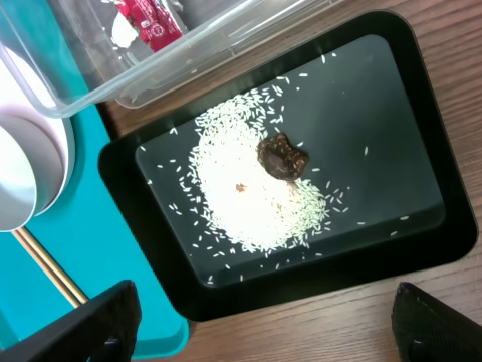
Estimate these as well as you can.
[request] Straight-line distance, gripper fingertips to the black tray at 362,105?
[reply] 20.3 cm
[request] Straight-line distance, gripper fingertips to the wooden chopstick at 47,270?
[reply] 39.7 cm
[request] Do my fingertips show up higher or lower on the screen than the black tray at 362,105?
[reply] lower
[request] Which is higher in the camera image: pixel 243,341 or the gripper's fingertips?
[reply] the gripper's fingertips
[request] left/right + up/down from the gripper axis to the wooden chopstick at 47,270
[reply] left 26.1 cm, down 18.8 cm
